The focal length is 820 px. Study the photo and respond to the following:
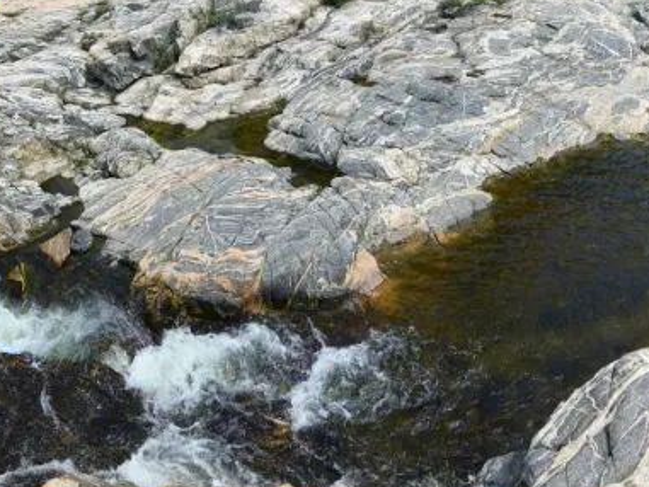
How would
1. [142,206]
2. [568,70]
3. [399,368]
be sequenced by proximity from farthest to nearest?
[568,70], [142,206], [399,368]

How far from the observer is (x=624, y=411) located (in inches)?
508

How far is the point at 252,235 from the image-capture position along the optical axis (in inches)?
757

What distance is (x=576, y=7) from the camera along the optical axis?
109 ft

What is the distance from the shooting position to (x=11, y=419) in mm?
15352

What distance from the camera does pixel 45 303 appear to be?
18.3 meters

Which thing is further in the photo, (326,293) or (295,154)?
(295,154)

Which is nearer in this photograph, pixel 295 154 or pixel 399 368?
pixel 399 368

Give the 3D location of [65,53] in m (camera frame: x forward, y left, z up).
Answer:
(29.64, 9.72, 7.12)

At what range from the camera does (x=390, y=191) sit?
22.2 m

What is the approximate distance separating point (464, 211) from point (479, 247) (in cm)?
147

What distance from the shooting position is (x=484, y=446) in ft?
50.1

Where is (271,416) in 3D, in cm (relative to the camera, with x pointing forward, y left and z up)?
(1586, 106, -331)

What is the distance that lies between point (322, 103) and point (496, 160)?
6051 mm

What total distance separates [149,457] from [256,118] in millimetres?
15535

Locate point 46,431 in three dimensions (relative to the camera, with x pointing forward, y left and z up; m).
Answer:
(15.18, 5.24, -3.52)

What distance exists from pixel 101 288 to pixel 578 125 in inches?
657

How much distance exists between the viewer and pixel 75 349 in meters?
17.2

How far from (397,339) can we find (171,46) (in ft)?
58.8

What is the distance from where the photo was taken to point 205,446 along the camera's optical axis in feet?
49.5

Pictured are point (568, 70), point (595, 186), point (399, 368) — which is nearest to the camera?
point (399, 368)

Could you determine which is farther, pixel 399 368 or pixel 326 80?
pixel 326 80

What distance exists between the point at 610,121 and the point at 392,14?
10.0m
